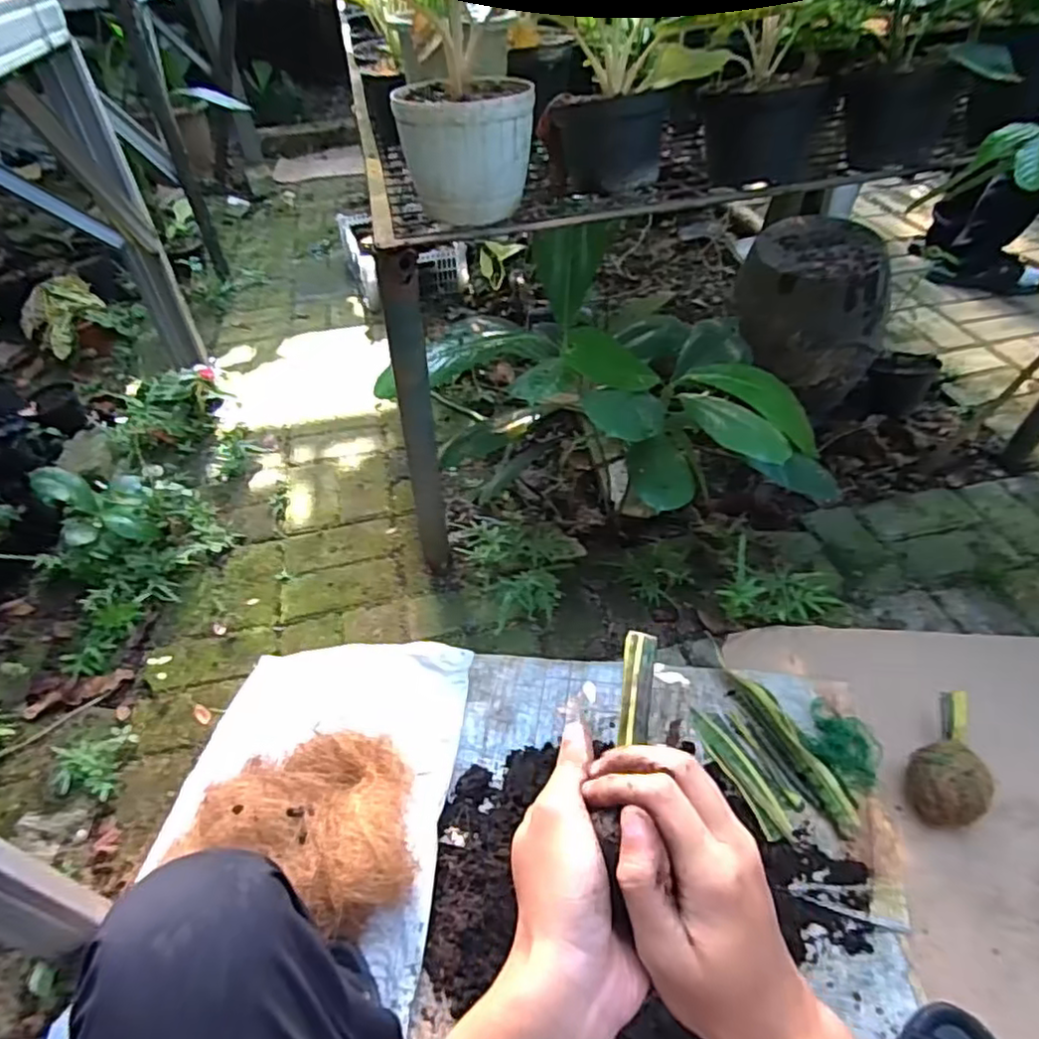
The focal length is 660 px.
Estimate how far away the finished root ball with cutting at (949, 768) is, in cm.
82.5
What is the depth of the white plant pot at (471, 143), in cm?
76.3
